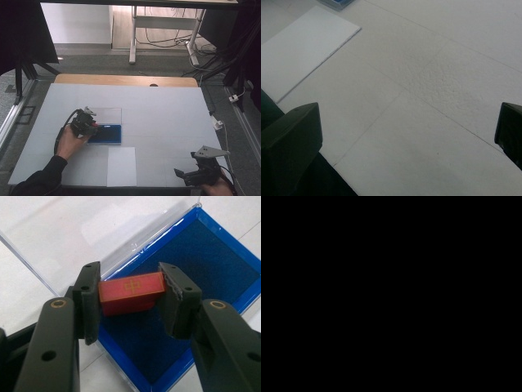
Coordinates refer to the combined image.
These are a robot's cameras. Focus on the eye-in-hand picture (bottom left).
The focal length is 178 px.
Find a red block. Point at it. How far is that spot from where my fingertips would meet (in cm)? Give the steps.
Where the fingertips would meet: pixel (124, 286), depth ≈ 10.8 cm
Red block: pixel (131, 292), depth ≈ 7.9 cm
Ahead = object depth - fingertip depth = 7.9 - 10.8 = -2.9 cm
Right of the fingertips ≈ 0.2 cm
Down from the fingertips ≈ 0.4 cm
Distance = √(ahead² + right² + down²) = √((-2.9)² + 0.2² + 0.4²) = 2.9 cm
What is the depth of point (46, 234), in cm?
15.6
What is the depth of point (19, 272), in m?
0.147
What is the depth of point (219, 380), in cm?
5.5
